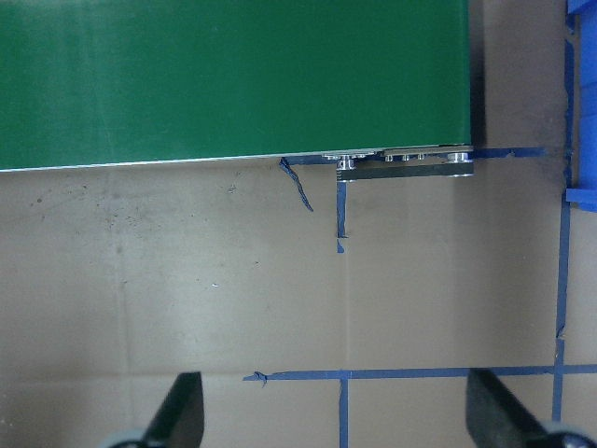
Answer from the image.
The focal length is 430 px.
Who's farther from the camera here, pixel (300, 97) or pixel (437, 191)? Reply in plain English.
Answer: Between pixel (300, 97) and pixel (437, 191), the more distant from the lens is pixel (437, 191).
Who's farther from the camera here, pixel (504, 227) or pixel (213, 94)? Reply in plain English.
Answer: Between pixel (504, 227) and pixel (213, 94), the more distant from the lens is pixel (504, 227).
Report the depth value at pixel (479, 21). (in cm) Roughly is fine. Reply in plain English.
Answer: The distance from the camera to pixel (479, 21) is 44 centimeters.
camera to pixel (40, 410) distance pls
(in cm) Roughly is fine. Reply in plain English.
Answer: Pixel (40, 410) is at a depth of 50 centimeters.
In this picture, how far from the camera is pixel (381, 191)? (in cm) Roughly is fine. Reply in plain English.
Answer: The camera depth at pixel (381, 191) is 46 centimeters.
